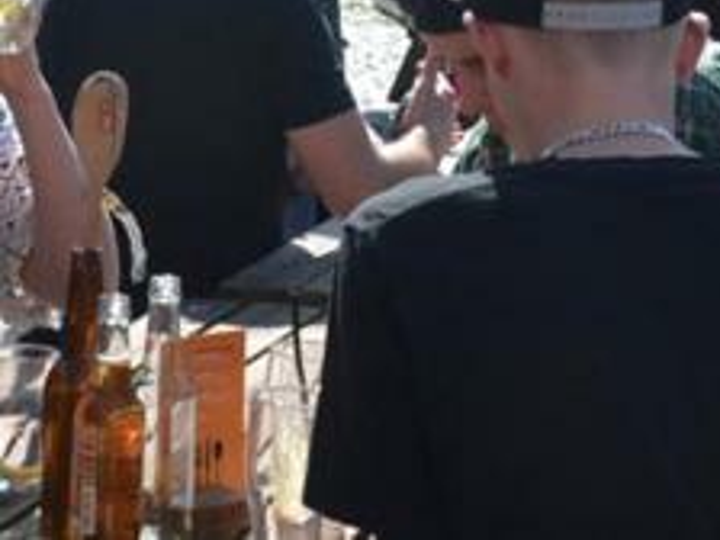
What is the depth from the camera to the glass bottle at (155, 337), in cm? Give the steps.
Edges: (173, 274), (147, 520)
True size across the line of sight ≈ 28.1 cm
Size in the image = √((173 − 147)² + (520 − 274)²) = 247 px
Focal length ≈ 4220 px
Distance = focal length × true size ÷ size in the image = 4220 × 28.1 ÷ 247 = 480.1 cm
